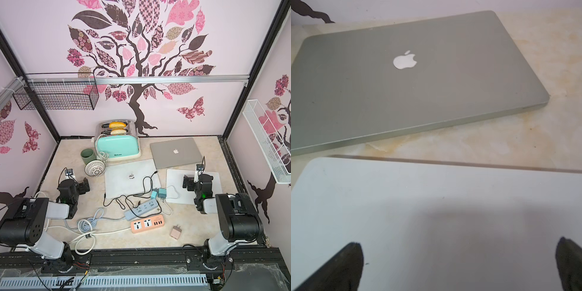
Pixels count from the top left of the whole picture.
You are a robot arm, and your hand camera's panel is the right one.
### Teleop check: in the wrist view, should I jog up or down to line up with the grey laptop at x=403, y=98, and how far in centimetres?
2.7 centimetres up

### What's the horizontal offset of the grey laptop at x=403, y=98 from the tool tip in this view in centimetres?
6.7 centimetres to the left

### Camera distance of the grey laptop at x=403, y=98 in centimetres?
22.8 centimetres

